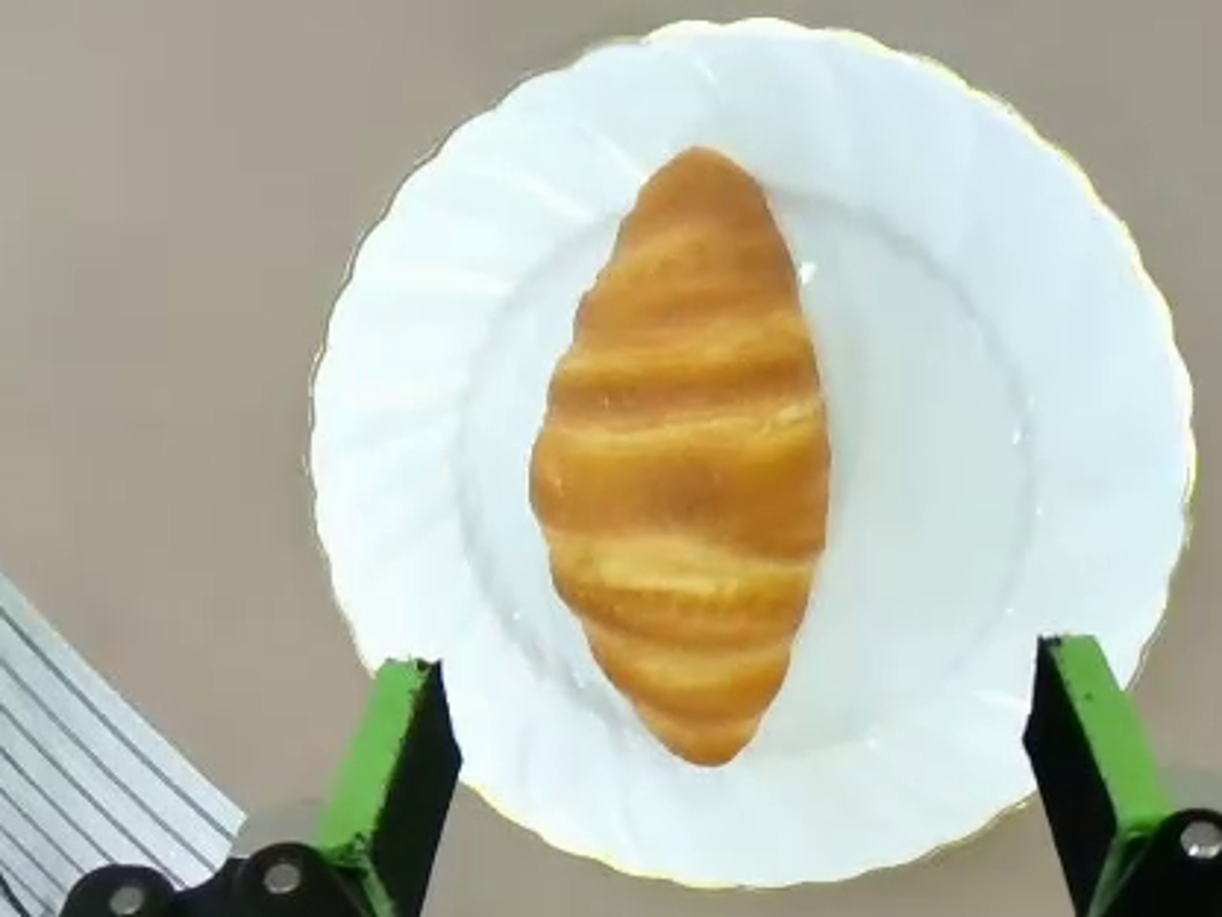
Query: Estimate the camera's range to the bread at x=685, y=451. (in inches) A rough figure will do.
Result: 9 in, roughly.
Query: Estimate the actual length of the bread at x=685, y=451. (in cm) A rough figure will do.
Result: I make the bread at x=685, y=451 about 14 cm.
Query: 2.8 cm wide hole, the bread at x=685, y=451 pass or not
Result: no
